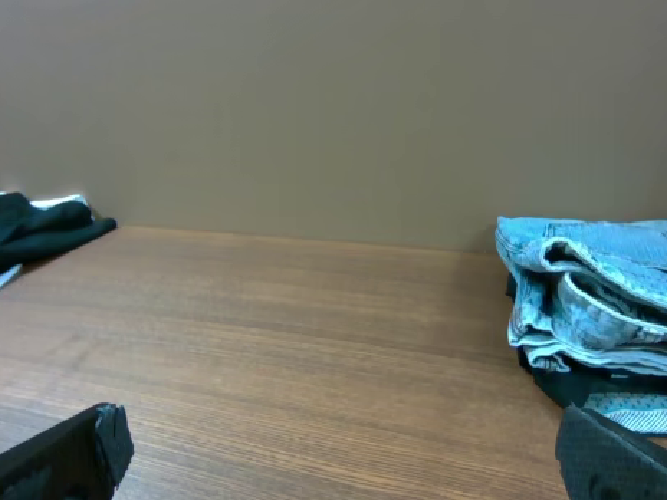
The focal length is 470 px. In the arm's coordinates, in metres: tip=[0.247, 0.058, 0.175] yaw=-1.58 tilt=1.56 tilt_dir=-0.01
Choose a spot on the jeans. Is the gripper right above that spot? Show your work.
Jeans: pixel (649, 293)
Going straight down, the gripper lands: below the picture
Gap right in the picture ≈ 0.206 m
Gap up in the picture ≈ 0.209 m
Picture right, in the arm's axes = (cos(yaw), sin(yaw)) = (cos(-1.58), sin(-1.58)) = (-0.009, -1.000)
Picture up, in the arm's axes = (-sin(yaw), cos(yaw)) = (1.000, -0.009)
Move = gap right * picture right + gap up * picture up = 0.206 * (-0.009, -1.000) + 0.209 * (1.000, -0.009) = (0.207, -0.208) m
Target = tip + move = (0.247, 0.058) + (0.207, -0.208) = (0.454, -0.150) m
Length of the move = sqrt(0.207^2 + (-0.208)^2) = 0.293 m
Lined up (within 0.02 m)? 0.293 >= 0.02, so no
